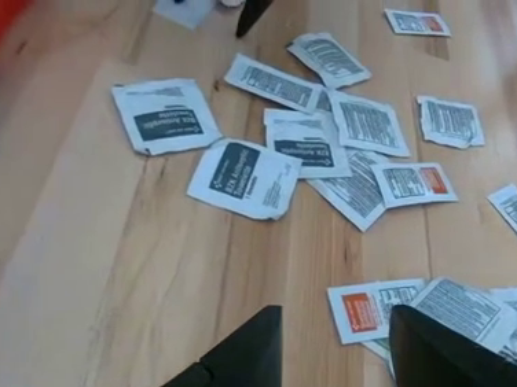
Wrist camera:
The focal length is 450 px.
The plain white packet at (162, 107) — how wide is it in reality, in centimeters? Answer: 5.2 centimeters.
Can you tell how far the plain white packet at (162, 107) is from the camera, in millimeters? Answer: 271 millimeters.
